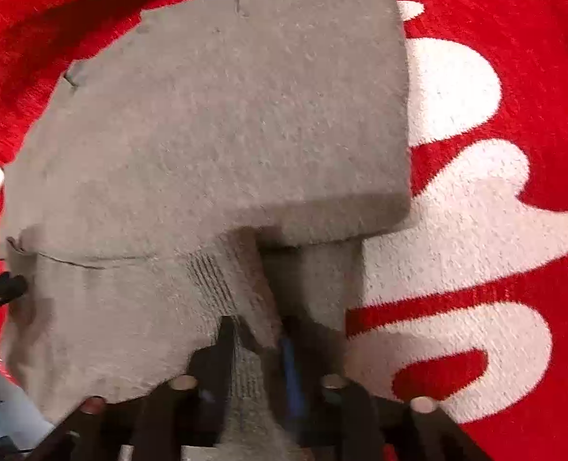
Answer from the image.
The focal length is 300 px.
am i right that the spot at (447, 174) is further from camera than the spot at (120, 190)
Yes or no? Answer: no
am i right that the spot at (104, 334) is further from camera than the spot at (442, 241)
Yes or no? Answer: yes
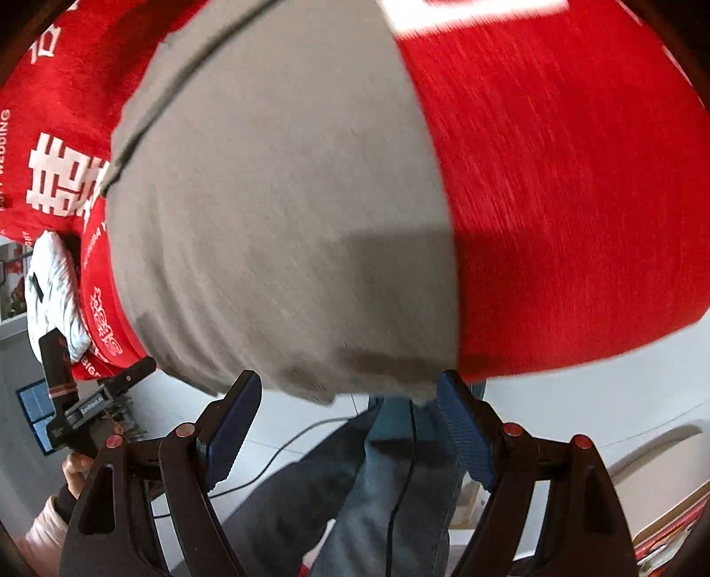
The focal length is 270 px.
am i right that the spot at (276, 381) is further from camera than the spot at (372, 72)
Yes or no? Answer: yes
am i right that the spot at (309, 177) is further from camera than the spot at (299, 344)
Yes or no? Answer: no
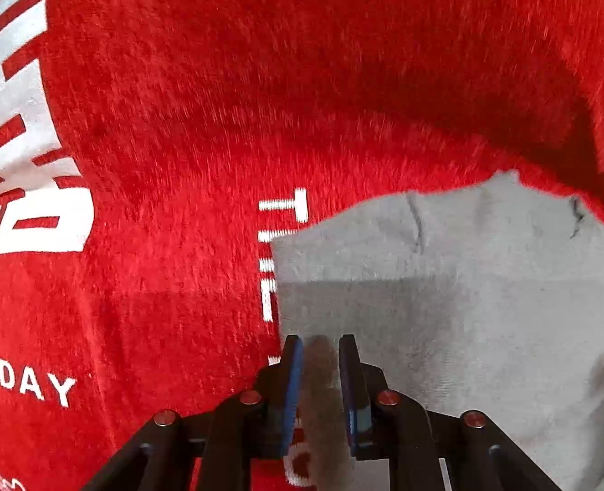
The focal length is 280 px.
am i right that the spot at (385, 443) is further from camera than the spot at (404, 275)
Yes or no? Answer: no
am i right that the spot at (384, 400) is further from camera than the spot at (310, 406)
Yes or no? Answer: no
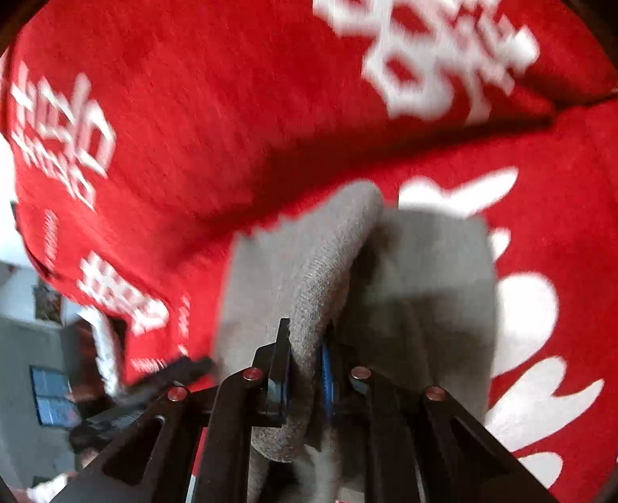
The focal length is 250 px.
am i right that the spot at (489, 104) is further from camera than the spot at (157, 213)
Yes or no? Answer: no
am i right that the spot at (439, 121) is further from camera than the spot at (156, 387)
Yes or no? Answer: yes
